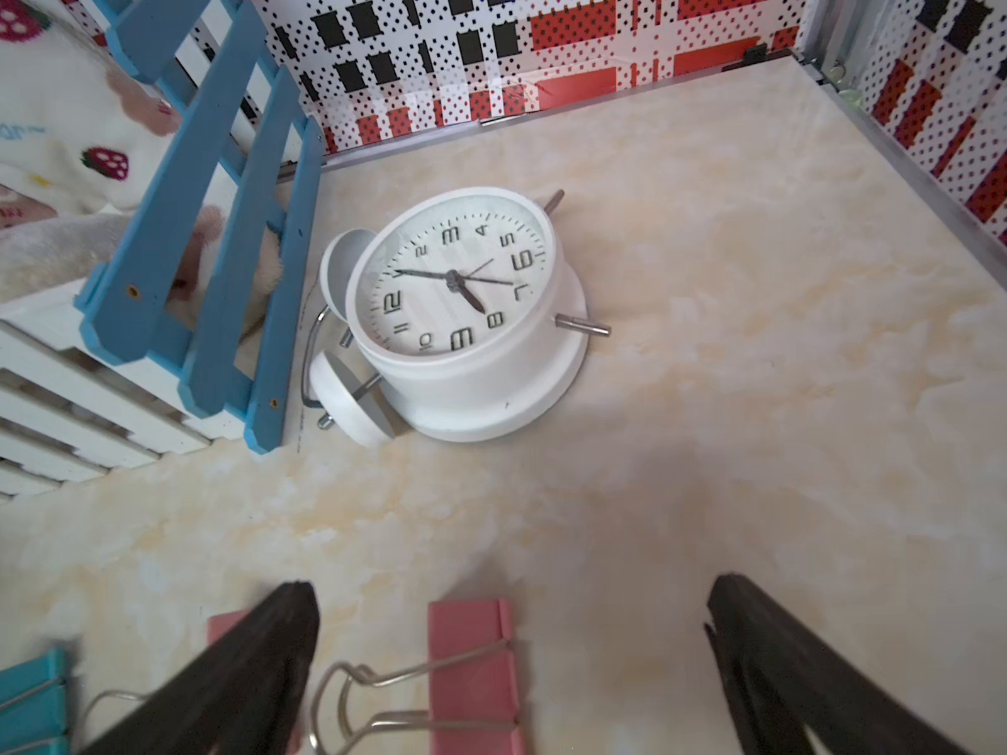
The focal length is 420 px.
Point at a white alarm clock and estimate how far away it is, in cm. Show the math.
Pixel: (459, 300)
Endpoints: (399, 216), (489, 438)
Size in pixels = sqrt((489 - 399)^2 + (438 - 216)^2) = 240 px
Actual size: about 11.1 cm
Distance from the camera = focal length * actual size / size in pixels = 420 * 11.1 / 240 = 19.4 cm
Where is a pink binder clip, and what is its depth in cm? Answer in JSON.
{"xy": [472, 716], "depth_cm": 14.2}
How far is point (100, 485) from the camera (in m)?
0.236
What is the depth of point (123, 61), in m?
0.183
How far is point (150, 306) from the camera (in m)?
0.164
